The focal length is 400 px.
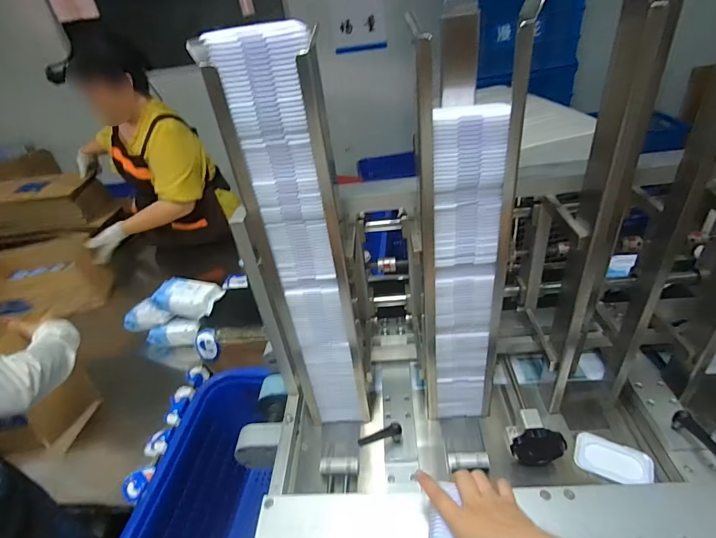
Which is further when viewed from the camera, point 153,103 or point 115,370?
point 153,103

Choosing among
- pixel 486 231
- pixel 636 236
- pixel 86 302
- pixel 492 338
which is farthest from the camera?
pixel 86 302

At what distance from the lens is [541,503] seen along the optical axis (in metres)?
0.511

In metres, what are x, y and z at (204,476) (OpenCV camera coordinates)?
(-0.385, 0.520, 0.994)

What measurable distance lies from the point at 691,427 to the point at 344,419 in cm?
49.7

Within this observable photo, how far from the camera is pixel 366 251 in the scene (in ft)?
2.175

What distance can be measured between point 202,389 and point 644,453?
3.064 ft

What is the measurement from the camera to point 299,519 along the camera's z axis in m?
0.529

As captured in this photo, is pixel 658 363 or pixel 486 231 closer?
pixel 486 231

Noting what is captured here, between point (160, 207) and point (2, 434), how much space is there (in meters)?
0.791

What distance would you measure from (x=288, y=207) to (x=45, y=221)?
70.19 inches

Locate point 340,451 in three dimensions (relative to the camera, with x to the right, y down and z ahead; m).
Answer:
(-0.029, 0.299, 0.652)

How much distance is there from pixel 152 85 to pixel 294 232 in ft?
4.010

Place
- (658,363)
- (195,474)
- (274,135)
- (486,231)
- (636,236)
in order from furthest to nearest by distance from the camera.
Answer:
(195,474), (658,363), (636,236), (486,231), (274,135)

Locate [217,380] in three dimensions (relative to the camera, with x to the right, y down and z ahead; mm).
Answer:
(-371, 294, 1051)

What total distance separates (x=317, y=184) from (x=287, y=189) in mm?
37

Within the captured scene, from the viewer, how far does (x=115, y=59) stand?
4.295 ft

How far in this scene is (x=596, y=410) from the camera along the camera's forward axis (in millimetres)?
669

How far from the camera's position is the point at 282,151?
0.423 metres

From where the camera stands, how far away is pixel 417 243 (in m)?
0.505

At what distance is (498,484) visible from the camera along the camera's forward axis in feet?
1.508

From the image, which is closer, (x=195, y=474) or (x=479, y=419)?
(x=479, y=419)

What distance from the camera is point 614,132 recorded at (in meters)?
0.406
